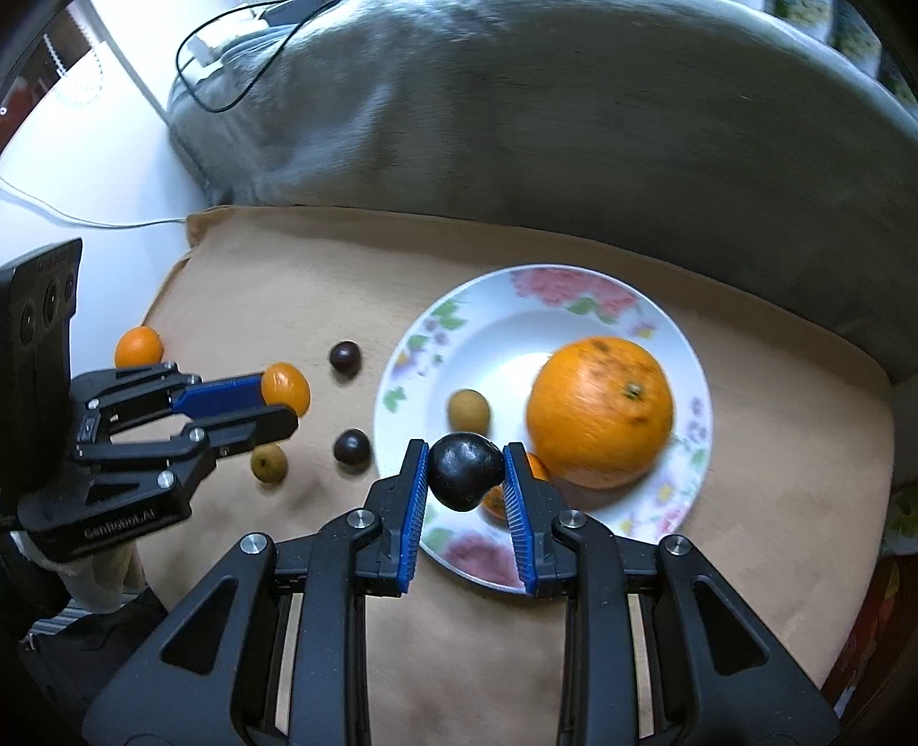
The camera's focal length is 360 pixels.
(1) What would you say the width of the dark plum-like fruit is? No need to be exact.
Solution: 26 mm
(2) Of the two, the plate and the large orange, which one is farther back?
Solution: the plate
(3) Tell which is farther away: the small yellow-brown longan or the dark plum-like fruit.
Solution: the small yellow-brown longan
